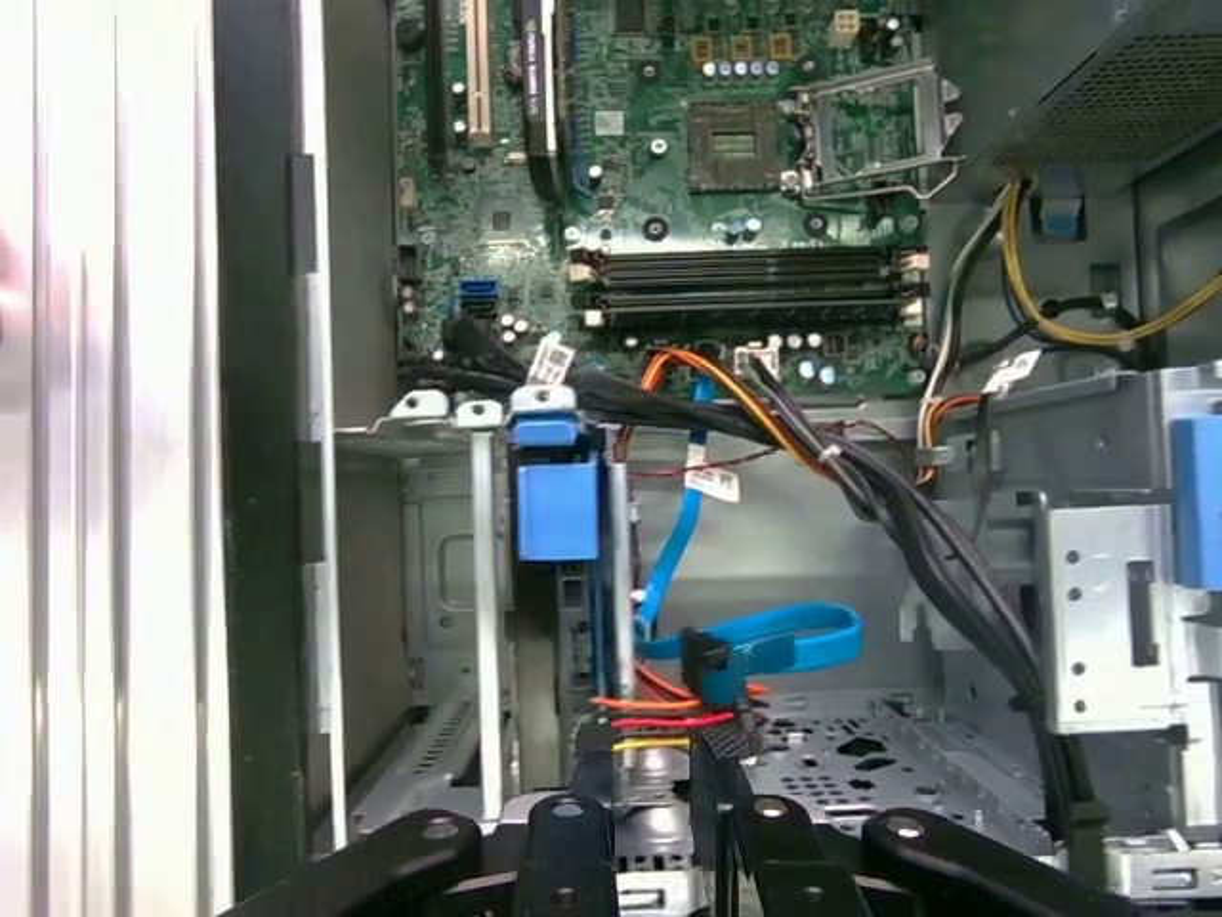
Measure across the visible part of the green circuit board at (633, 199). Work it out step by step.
Real span ≈ 23.8 cm
Edges: (398, 199), (913, 199)
Span in the image = 913 - 398 = 515 px
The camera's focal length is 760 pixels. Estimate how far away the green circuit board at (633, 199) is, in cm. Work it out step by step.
Depth = focal length * real span / span in the image = 760 * 23.8 / 515 = 35.1 cm
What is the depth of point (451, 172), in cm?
35.2
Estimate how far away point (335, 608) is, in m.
0.20
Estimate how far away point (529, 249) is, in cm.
35.2
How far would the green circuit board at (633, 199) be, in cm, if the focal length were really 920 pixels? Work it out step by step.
Depth = focal length * real span / span in the image = 920 * 23.8 / 515 = 42.5 cm
